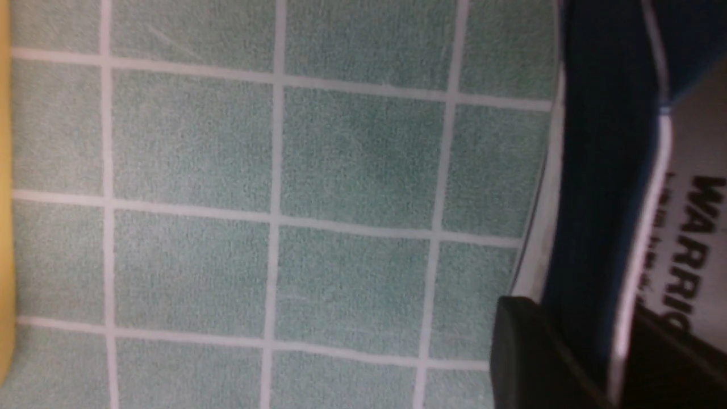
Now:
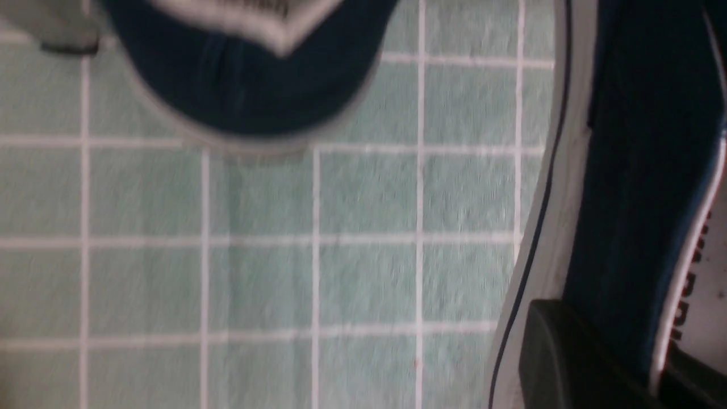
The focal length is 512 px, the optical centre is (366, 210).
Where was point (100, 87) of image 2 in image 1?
out of view
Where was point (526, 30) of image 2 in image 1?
out of view
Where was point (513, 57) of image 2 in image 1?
out of view
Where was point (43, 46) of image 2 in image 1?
out of view
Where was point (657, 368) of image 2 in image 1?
on the gripper
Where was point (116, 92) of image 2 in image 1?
out of view
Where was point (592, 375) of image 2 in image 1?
on the gripper
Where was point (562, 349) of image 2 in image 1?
on the gripper
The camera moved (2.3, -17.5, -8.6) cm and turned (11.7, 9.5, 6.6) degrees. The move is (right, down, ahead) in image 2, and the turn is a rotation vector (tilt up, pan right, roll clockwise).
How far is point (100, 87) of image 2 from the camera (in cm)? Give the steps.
In image 1: out of view, so can't triangulate
Depth by eye ≈ 21.7 cm
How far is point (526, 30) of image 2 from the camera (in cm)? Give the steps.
In image 1: out of view, so can't triangulate
Depth by eye ≈ 24.7 cm
